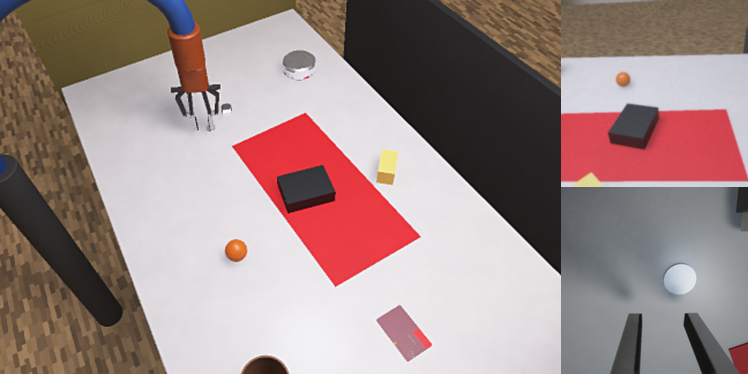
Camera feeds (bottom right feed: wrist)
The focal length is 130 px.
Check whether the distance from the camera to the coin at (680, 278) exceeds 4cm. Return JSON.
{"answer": true}
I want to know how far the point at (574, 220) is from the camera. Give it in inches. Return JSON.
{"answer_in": 3.1}
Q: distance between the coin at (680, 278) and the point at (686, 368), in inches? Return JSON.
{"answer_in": 3.7}
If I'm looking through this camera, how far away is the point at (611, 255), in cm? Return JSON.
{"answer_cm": 8.7}
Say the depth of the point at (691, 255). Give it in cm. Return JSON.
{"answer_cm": 8.9}
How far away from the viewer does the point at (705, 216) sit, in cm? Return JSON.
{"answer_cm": 8.0}
